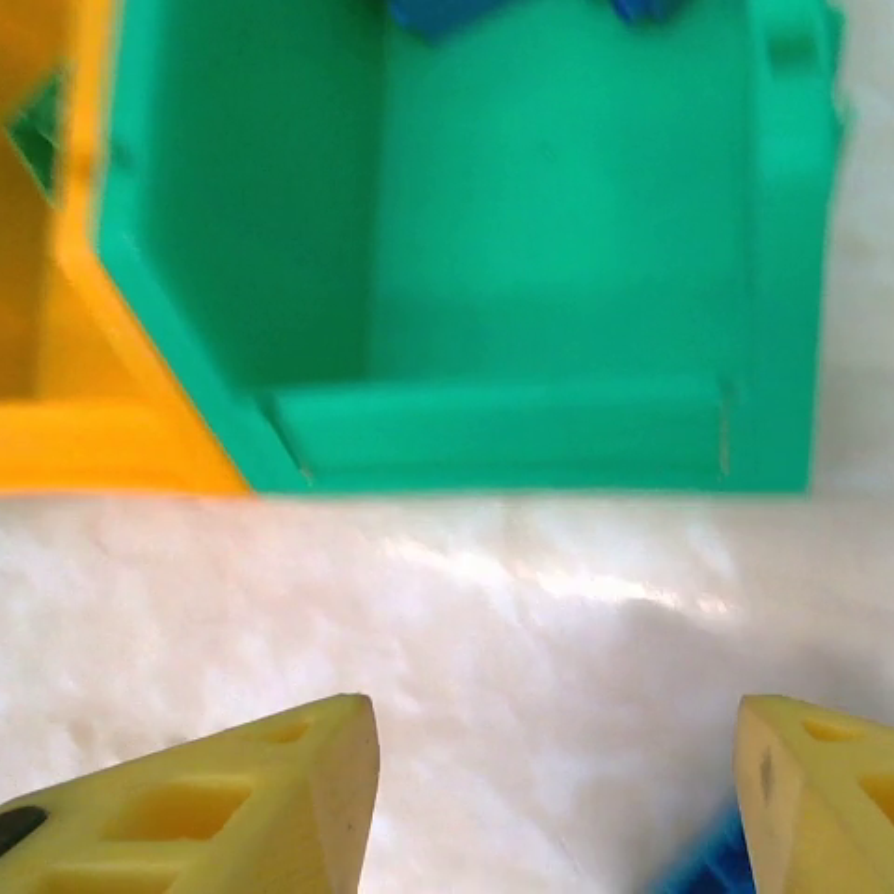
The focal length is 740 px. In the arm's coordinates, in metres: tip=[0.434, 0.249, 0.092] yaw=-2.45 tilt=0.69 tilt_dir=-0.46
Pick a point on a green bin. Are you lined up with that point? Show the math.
Green bin: at (785, 280)
Where the gripper would land if it went straight down: (664, 663)
Gap right in the image ~ 0.031 m
Gap up in the image ~ 0.061 m
Image right, in the arm's axes = (cos(yaw), sin(yaw)) = (cos(-2.45), sin(-2.45)) = (-0.770, -0.638)
Image up, in the arm's axes = (-sin(yaw), cos(yaw)) = (0.638, -0.770)
Move = gap right * image right + gap up * image up = 0.031 * (-0.770, -0.638) + 0.061 * (0.638, -0.770) = (0.015, -0.067) m
Goal = tip + move = (0.434, 0.249) + (0.015, -0.067) = (0.449, 0.182) m
Length of the move = sqrt(0.015**2 + (-0.067)**2) = 0.069 m
Lined up (within 0.02 m)? 0.069 >= 0.02, so no
